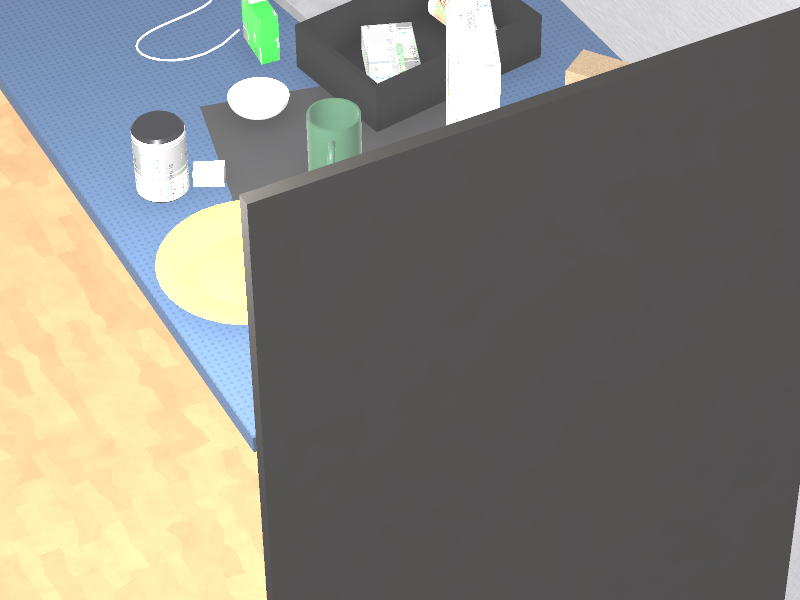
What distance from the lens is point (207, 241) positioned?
3431 mm

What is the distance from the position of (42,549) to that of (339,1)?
3.496ft

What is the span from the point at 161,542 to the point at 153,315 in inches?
22.59

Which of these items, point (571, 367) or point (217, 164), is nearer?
point (571, 367)

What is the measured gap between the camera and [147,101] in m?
3.684

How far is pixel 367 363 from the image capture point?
3.098 meters

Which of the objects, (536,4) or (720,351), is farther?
(536,4)

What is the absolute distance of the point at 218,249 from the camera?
3423 millimetres

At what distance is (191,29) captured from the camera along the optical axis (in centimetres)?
381.9

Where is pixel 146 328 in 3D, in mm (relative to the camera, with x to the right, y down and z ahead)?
(-463, 52, 4633)

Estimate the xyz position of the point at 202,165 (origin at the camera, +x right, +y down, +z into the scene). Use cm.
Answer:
(-27.5, -18.7, 353.1)

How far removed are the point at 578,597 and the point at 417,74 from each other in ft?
2.549

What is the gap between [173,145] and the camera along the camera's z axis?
3446 millimetres

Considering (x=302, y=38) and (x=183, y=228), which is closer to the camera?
(x=183, y=228)

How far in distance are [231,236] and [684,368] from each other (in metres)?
0.637

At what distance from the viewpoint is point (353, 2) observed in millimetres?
3734

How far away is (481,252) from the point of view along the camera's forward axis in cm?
307.8
